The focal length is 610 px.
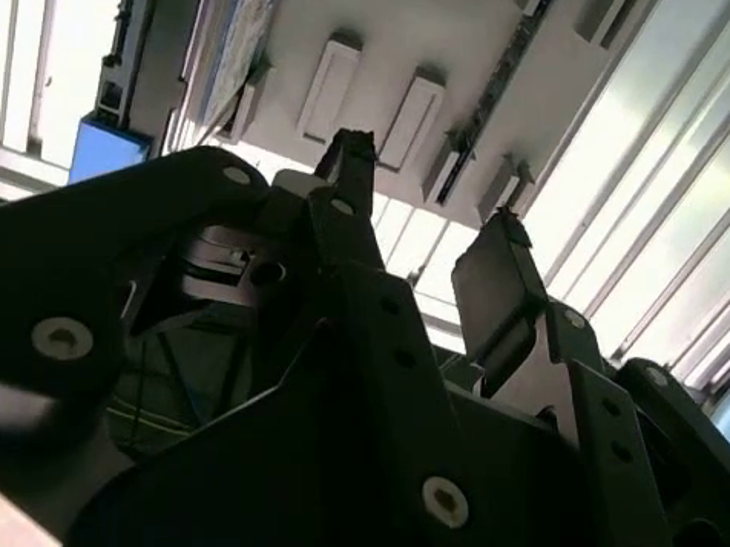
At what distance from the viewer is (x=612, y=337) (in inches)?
16.32

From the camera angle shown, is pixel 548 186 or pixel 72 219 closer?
pixel 72 219

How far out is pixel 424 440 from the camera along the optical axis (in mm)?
70

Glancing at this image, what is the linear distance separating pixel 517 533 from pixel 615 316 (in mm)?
365

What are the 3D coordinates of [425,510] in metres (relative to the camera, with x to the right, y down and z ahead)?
(0.006, 0.024, 0.062)

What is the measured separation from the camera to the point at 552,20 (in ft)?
0.96

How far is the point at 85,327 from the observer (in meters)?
0.07

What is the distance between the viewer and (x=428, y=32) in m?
0.30

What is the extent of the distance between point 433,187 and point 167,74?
0.18 metres

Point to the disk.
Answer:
(227, 14)

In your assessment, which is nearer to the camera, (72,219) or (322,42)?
(72,219)

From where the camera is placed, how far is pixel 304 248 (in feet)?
0.35

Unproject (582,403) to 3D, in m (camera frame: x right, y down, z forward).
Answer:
(0.033, 0.020, 0.091)

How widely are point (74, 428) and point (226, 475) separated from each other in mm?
16

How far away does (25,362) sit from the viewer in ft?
0.20

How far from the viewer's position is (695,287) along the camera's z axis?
38.9 cm

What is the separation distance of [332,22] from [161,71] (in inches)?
5.90

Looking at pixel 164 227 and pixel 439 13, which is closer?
pixel 164 227
